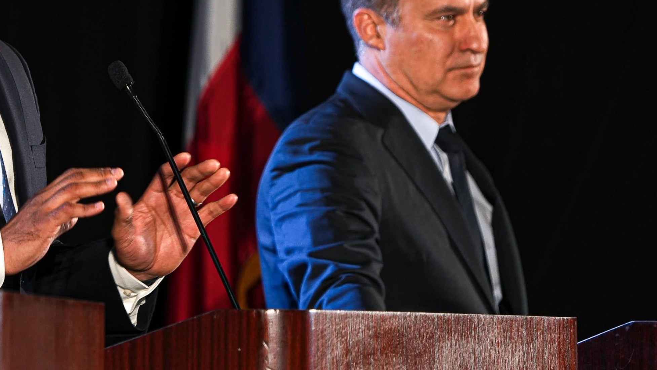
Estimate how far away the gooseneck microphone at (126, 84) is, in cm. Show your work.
Opposite edges: (110, 63), (239, 306)
Physical size across the line of sight ≈ 31.2 cm
Size in pixels = √((239 - 110)² + (306 - 63)²) = 275 px
Focal length ≈ 6010 px
Depth = focal length · physical size / size in pixels = 6010 · 31.2 / 275 = 681.9 cm
